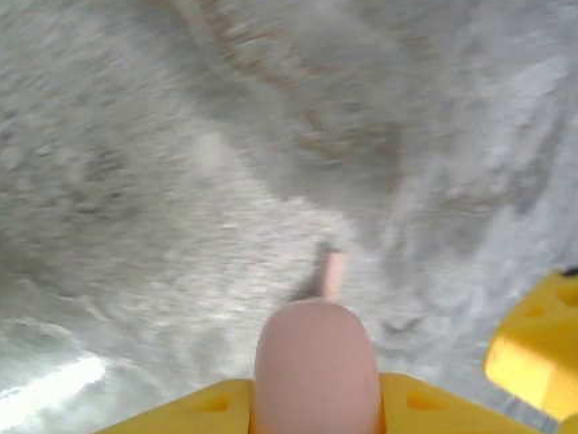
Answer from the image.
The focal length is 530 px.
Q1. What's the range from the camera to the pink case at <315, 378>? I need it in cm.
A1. It's roughly 7.1 cm from the lens.

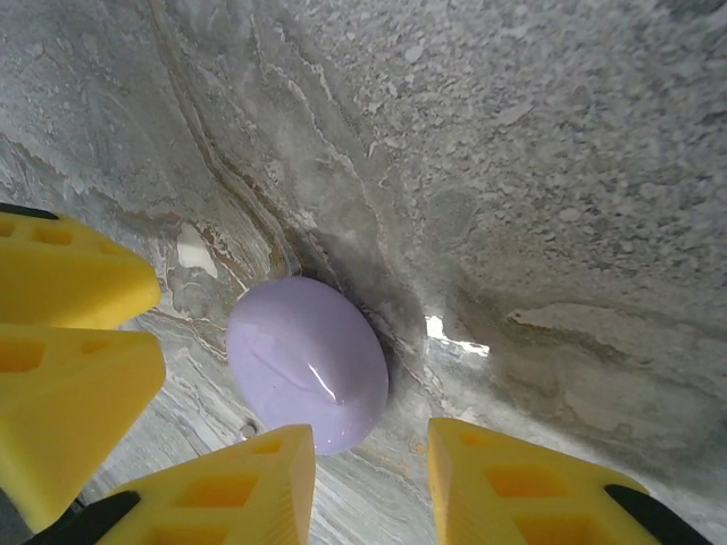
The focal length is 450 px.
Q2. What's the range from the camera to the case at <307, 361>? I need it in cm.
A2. It's roughly 10.4 cm from the lens.

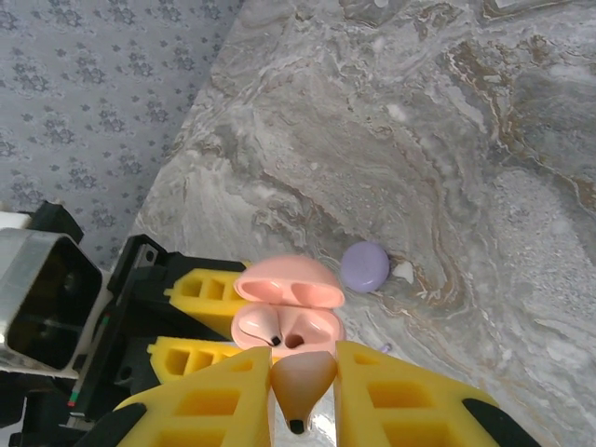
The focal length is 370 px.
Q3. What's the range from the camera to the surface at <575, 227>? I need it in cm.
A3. It's roughly 27.0 cm from the lens.

